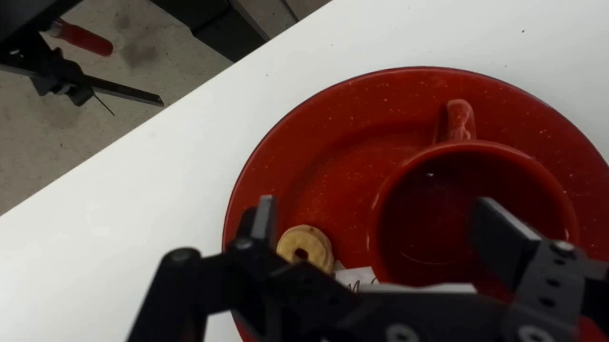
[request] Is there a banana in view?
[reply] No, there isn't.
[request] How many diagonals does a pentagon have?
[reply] A pentagon has five diagonals.
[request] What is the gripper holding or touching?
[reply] It's not clear that it is holding anything, though its fingers are over the red plate and cup.
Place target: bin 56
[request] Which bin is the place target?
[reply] Bin 56
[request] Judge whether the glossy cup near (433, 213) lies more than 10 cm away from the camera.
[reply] yep
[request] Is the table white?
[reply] Yes, the table surface is white.
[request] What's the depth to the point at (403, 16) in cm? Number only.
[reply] 24.4
